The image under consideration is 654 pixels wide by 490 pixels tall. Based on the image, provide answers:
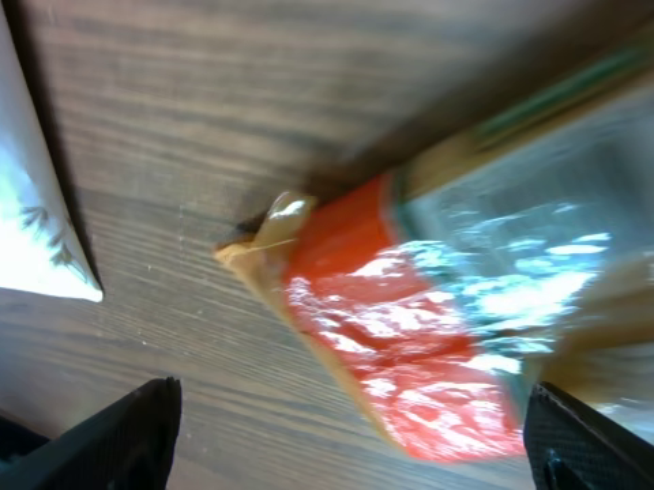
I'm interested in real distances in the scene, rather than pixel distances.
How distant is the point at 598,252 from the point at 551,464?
4.1 centimetres

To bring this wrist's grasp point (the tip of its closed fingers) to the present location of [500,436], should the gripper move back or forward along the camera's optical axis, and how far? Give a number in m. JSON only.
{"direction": "forward", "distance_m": 0.018}

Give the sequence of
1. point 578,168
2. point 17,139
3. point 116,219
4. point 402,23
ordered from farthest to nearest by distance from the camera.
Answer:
1. point 116,219
2. point 17,139
3. point 402,23
4. point 578,168

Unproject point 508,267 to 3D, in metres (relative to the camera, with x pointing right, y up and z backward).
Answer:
(0.035, -0.004, -0.083)

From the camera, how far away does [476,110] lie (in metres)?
0.093

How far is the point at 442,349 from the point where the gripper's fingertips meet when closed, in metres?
0.025

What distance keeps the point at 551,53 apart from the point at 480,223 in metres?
0.036

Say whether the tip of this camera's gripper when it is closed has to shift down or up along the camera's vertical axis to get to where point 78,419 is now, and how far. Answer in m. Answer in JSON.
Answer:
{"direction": "down", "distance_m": 0.095}

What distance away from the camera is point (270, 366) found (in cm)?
18.5

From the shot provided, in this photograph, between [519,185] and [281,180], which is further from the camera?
[281,180]

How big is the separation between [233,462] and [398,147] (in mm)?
228

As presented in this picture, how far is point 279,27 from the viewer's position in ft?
0.331

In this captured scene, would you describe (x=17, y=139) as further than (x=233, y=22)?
Yes

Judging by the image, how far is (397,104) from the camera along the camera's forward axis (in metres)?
0.099

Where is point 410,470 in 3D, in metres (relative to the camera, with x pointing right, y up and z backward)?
(0.036, -0.097, -0.188)

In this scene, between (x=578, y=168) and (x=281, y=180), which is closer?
(x=578, y=168)

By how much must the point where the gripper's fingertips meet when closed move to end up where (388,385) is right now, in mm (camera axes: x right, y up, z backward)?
(12, -3, -21)

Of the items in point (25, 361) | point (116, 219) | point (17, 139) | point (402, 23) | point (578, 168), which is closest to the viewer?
point (578, 168)

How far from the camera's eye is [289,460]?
0.230 meters

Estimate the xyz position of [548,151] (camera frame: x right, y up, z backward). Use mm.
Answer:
(36, 15, -70)

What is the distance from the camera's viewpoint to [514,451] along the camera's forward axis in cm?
11.4

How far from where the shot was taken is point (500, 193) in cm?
7.6

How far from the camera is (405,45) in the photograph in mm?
92

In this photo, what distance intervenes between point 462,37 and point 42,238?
0.513ft

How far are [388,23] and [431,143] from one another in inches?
1.08

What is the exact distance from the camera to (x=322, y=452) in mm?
210

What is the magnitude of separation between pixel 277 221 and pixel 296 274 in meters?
0.024
